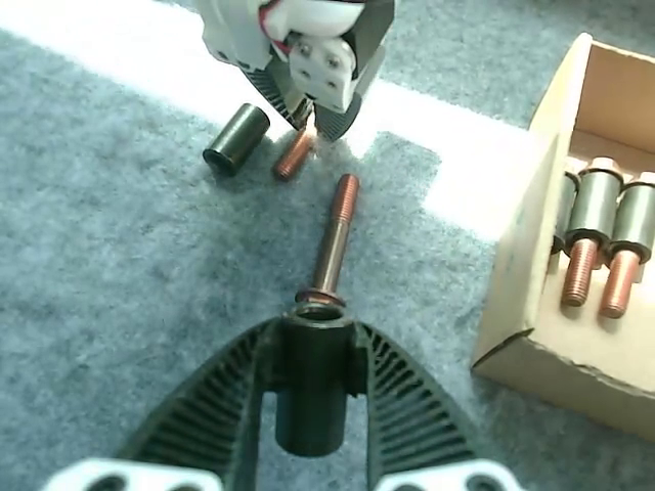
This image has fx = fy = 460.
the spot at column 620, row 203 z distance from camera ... 212 millimetres
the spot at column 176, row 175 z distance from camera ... 216 millimetres
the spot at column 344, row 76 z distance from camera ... 150 millimetres
